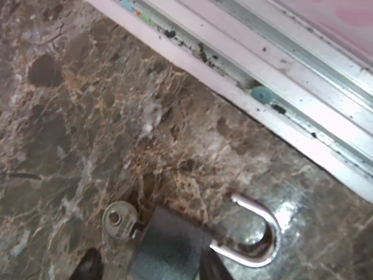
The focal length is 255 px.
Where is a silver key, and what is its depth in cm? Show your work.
Pixel: (120, 223)
Endpoints: (113, 238), (127, 201)
Span in pixels = sqrt((127 - 113)^2 + (238 - 201)^2) = 40 px
Real span: about 1.8 cm
Distance from the camera = focal length * real span / span in pixels = 255 * 1.8 / 40 = 11.5 cm
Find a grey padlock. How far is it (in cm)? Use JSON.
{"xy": [167, 254], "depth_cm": 11.2}
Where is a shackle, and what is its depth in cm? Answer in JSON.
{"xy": [258, 235], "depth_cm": 12.0}
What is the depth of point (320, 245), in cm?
11.8
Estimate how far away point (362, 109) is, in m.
0.154
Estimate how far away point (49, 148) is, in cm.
12.7
